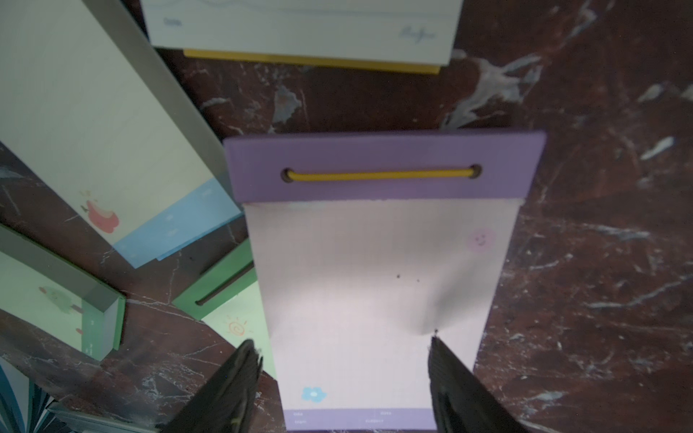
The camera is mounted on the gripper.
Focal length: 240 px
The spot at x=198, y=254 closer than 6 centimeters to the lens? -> No
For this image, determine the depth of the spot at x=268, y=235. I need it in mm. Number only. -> 86
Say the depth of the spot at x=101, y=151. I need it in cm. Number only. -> 10
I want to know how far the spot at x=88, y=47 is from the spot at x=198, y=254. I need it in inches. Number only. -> 4
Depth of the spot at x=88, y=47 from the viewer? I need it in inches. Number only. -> 3
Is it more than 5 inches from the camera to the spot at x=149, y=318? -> Yes
